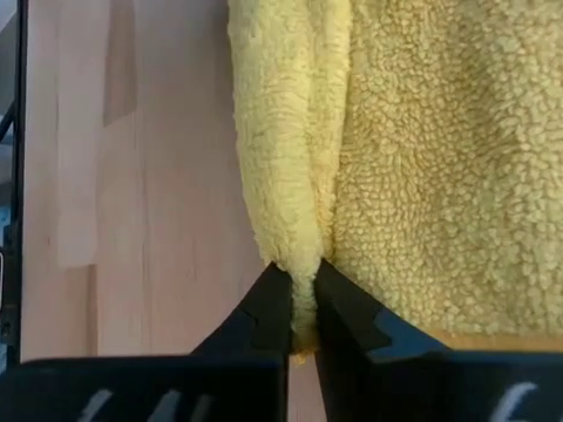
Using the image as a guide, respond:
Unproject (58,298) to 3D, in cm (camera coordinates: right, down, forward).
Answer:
(-11.3, 4.4, 18.6)

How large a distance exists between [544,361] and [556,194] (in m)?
0.06

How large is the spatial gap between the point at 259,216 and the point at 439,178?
0.152 ft

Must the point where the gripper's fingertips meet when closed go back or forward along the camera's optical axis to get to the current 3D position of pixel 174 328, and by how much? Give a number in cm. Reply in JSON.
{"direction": "forward", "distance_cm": 2.7}

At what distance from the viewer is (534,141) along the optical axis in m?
0.08

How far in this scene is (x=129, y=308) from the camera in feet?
0.50

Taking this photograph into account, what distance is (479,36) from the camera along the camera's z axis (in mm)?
92

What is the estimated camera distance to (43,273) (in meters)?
0.20

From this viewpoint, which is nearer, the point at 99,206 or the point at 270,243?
the point at 270,243

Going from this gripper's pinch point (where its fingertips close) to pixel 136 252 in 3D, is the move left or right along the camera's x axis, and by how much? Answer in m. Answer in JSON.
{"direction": "left", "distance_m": 0.062}

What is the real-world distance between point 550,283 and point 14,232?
0.26 m

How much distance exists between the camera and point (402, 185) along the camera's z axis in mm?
100

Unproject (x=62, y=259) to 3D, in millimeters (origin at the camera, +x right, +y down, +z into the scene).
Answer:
(-109, 24, 183)

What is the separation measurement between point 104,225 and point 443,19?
0.14 m

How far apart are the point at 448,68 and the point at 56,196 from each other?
0.18 m

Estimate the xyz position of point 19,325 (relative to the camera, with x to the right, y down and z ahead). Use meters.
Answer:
(-0.153, 0.067, 0.212)

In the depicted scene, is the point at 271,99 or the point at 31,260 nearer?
the point at 271,99

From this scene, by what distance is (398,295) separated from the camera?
0.10 m

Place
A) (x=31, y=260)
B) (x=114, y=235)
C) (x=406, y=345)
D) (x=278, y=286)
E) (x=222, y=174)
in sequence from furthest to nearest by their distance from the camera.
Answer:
1. (x=31, y=260)
2. (x=114, y=235)
3. (x=222, y=174)
4. (x=278, y=286)
5. (x=406, y=345)

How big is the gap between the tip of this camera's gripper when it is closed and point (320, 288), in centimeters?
2.3

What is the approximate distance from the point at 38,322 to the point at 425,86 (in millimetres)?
218

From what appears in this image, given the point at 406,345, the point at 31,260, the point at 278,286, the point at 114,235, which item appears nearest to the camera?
the point at 406,345

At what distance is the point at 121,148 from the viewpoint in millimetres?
155

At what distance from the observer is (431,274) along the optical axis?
3.68 inches

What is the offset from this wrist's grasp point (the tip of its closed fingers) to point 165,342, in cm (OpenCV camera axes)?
(-4.7, 3.0, 2.9)

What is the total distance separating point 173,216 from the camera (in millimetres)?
136
